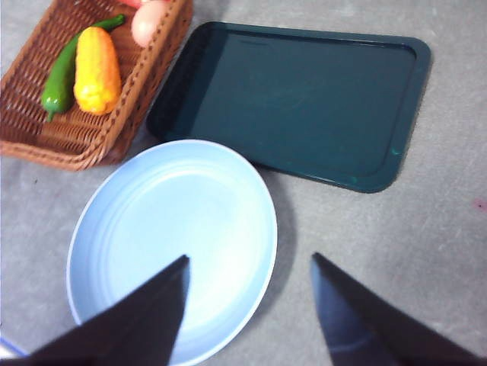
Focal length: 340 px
**Question:** to point at the green pepper @ (58, 95) how must the gripper move in left right and up down
Report lengths in cm. Answer in JSON. Count right and down as positive.
**Answer:** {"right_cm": -22.1, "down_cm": -2.1}

**Question:** How far off is the plate @ (188, 197) from the hand's fingertips, in cm? Answer in JSON.
**Answer:** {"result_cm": 22.4}

**Question:** Tell me the gap between the fingertips and the basket @ (80, 140). Report lengths in cm. Answer in JSON.
**Answer:** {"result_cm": 34.2}

